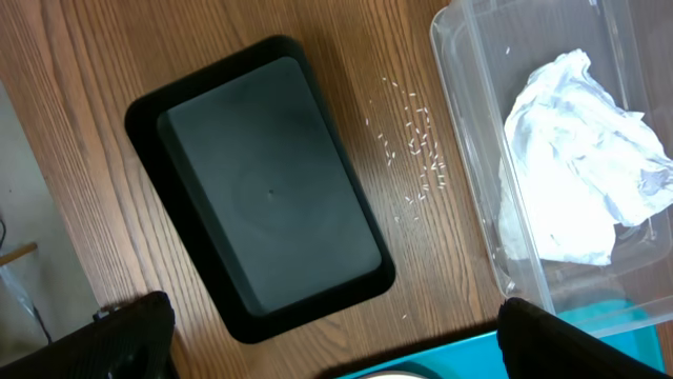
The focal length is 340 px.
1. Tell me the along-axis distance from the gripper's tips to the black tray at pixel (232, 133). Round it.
About 11 inches along the axis.
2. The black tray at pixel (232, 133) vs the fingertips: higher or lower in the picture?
In the picture, the black tray at pixel (232, 133) appears higher than the fingertips.
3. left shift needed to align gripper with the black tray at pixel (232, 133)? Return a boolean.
true
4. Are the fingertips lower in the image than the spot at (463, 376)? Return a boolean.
False.
